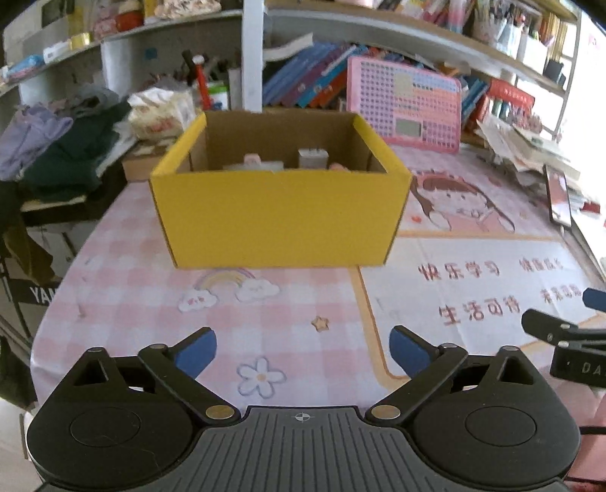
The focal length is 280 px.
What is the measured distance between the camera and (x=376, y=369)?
230 mm

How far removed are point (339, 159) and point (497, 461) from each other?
1.483 ft

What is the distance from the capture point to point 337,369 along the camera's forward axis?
0.752 ft

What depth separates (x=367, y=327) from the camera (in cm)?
26.2

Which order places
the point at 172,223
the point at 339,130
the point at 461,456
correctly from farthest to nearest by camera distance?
the point at 339,130 > the point at 172,223 > the point at 461,456

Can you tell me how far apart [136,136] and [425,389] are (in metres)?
0.59

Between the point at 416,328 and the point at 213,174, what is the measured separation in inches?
9.42

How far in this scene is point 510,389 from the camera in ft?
0.19

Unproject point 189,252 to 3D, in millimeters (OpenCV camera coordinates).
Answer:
(-121, -9, 281)

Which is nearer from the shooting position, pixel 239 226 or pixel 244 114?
pixel 239 226

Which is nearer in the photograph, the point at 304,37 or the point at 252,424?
the point at 252,424

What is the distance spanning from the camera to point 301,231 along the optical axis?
0.27 m

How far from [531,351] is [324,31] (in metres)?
0.92

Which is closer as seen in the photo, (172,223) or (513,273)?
(172,223)

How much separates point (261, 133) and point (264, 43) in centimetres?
53.4

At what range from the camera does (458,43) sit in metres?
0.51

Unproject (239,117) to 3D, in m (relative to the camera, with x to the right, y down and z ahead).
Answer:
(-0.097, -0.215, 0.375)

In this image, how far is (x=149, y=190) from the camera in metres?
0.41

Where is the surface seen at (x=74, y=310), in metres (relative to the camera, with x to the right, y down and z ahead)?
(-0.263, 0.057, 0.240)

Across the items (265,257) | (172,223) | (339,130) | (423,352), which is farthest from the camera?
(339,130)

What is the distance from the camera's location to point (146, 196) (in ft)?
1.32

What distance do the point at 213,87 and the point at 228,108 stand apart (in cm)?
7.1

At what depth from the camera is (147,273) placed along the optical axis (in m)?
0.29
